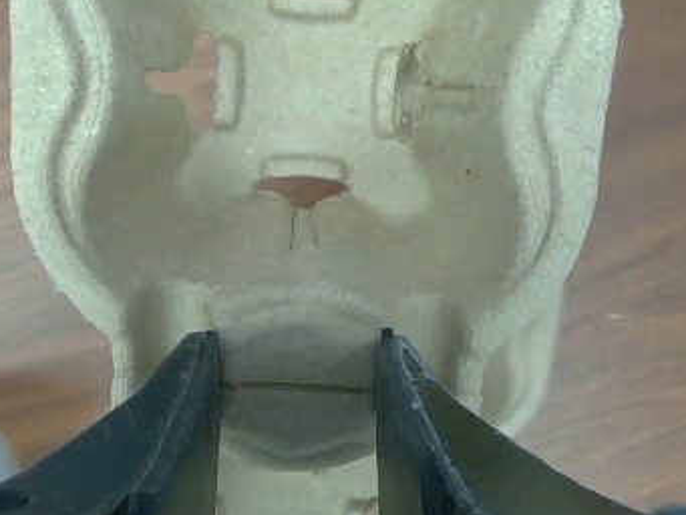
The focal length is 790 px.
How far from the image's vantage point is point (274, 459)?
15.2 centimetres

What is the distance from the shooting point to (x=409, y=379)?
0.11 m

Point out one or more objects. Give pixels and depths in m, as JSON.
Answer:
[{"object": "cardboard cup carrier", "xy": [300, 93], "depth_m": 0.172}]

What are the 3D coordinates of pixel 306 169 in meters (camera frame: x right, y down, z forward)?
(-0.008, -0.019, 0.174)

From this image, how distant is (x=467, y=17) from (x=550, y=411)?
275 mm

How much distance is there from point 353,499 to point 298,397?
3.2cm

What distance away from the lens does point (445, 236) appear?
16.4 centimetres

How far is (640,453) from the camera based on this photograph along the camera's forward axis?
39.3cm

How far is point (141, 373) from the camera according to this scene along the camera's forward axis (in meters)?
0.15

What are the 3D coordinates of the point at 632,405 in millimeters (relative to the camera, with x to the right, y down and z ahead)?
(141, 72, 392)

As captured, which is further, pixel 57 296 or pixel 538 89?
pixel 57 296

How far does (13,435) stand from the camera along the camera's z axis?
1.272 ft

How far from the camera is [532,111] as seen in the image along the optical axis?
0.14 m

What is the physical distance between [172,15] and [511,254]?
3.28 inches

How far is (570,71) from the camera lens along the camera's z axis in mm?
138

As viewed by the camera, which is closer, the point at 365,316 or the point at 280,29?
the point at 365,316

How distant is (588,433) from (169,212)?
29.5cm

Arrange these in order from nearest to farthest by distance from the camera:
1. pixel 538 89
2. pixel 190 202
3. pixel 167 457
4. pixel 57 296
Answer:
pixel 167 457 < pixel 538 89 < pixel 190 202 < pixel 57 296
